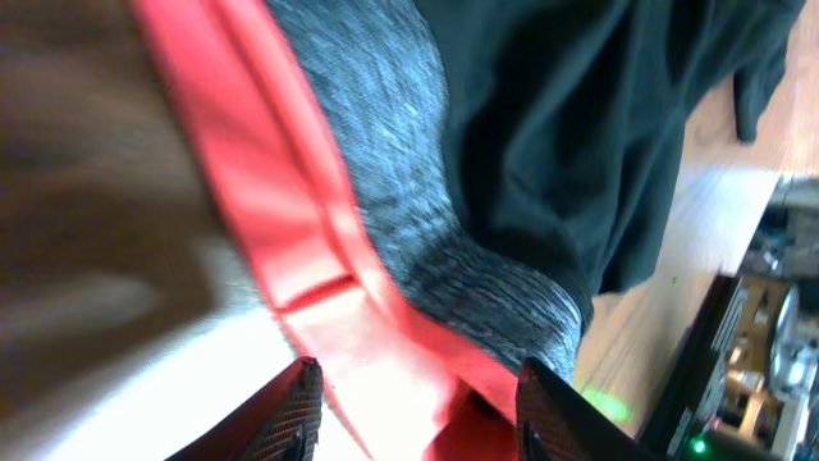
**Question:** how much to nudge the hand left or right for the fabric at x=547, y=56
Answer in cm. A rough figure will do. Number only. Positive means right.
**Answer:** 5

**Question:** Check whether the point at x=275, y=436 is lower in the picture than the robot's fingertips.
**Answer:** yes

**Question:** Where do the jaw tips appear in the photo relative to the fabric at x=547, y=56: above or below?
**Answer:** below

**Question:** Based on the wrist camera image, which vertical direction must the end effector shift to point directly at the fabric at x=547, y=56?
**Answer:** up

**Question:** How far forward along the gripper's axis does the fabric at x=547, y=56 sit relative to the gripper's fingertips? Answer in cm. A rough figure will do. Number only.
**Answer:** 11

